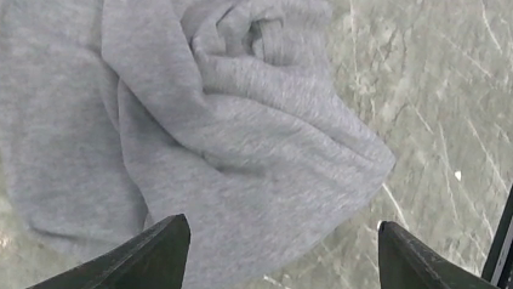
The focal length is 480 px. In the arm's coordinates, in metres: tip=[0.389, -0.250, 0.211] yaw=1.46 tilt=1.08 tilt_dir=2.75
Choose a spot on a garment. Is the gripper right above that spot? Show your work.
Garment: pixel (163, 88)
Going straight down, the gripper lands at: (160, 230)
Gap right in the image ≈ -0.016 m
Gap up in the image ≈ 0.079 m
Image right, in the arm's axes = (cos(yaw), sin(yaw)) = (cos(1.46), sin(1.46)) = (0.111, 0.994)
Image up, in the arm's axes = (-sin(yaw), cos(yaw)) = (-0.994, 0.111)
Move = gap right × image right + gap up × image up = -0.016 × (0.111, 0.994) + 0.079 × (-0.994, 0.111) = (-0.080, -0.007) m
Target = tip + move = (0.389, -0.250) + (-0.080, -0.007) = (0.309, -0.257) m
Length of the move = √((-0.080)² + (-0.007)²) = 0.080 m
Lined up (within 0.02 m)? 0.080 ≥ 0.02, so no
